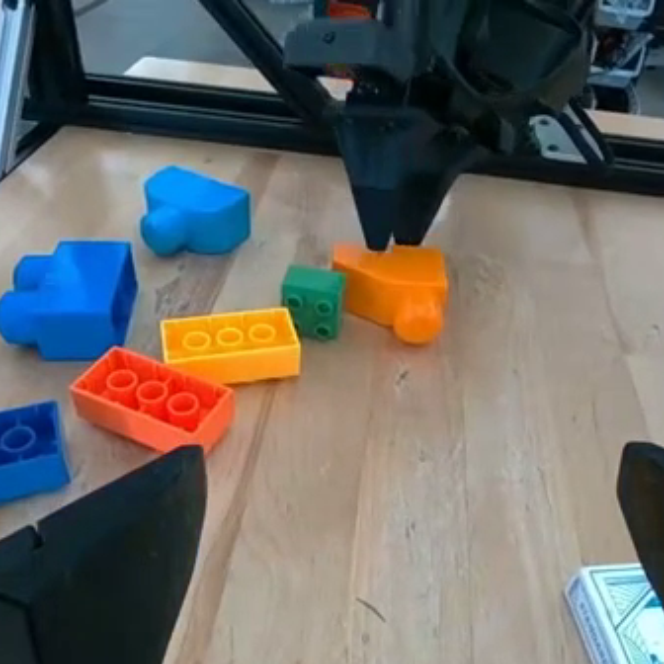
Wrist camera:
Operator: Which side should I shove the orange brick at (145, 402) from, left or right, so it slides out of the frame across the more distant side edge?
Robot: left
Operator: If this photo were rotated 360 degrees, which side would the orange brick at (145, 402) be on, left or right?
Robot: left
